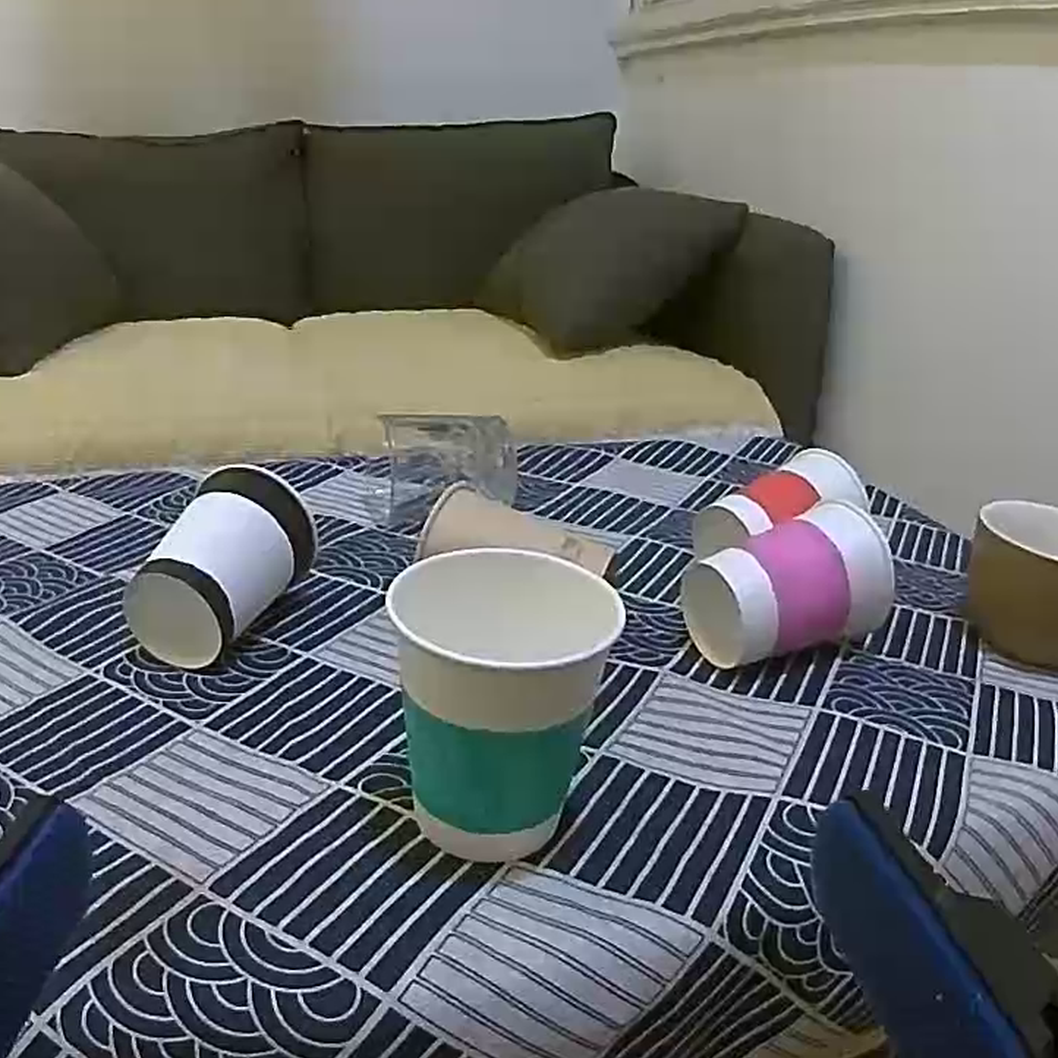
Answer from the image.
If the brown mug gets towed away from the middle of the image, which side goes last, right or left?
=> Left.
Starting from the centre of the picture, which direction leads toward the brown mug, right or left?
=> Right.
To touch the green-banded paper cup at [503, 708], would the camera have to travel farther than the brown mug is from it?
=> No.
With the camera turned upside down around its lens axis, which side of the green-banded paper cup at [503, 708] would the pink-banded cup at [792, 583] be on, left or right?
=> Left.
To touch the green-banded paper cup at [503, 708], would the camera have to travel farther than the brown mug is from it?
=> No.
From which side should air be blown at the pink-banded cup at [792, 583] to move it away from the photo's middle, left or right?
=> Left.
